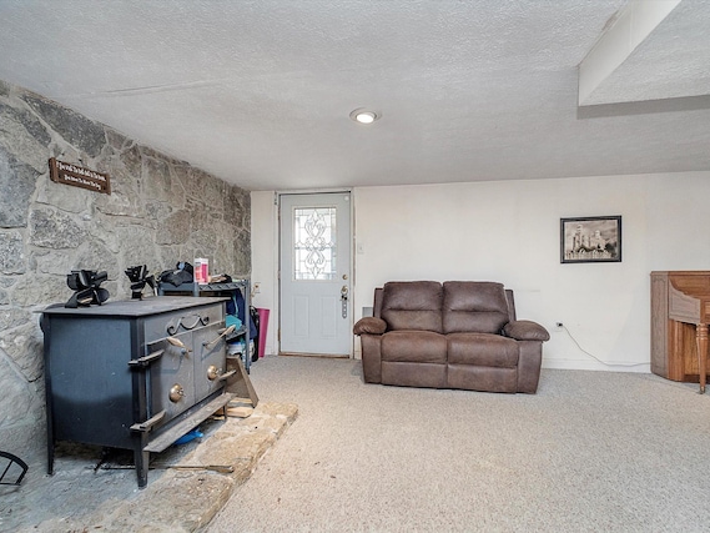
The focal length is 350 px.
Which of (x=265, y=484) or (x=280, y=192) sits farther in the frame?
(x=280, y=192)

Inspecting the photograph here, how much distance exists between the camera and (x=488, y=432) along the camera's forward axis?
90.5 inches

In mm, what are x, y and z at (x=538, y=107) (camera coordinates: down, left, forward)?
(-938, -1083, 2102)

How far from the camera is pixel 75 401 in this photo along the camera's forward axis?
166cm

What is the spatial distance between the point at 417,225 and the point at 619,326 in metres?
2.34

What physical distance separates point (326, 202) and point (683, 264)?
378cm

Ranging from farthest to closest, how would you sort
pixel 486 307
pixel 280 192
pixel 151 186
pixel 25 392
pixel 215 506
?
1. pixel 280 192
2. pixel 486 307
3. pixel 151 186
4. pixel 25 392
5. pixel 215 506

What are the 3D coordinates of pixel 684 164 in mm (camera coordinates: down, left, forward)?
(-946, -3041, 3302)

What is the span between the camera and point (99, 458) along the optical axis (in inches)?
74.0

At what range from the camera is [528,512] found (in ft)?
5.12

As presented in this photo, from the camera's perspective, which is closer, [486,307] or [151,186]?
[151,186]

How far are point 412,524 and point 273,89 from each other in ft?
7.07

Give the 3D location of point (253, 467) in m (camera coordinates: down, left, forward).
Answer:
(1.06, 0.53, 1.85)

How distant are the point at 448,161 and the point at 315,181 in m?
1.46

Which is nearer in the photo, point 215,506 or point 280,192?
point 215,506

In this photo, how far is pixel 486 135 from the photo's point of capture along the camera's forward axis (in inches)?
100

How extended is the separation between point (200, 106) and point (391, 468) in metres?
2.30

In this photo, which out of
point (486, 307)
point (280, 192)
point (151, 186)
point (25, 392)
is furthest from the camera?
point (280, 192)

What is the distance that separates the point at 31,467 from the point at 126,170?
73.3 inches

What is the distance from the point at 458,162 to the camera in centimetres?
322

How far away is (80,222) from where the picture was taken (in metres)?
2.15

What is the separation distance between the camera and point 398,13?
1.30 m

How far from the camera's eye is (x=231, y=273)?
13.0 ft
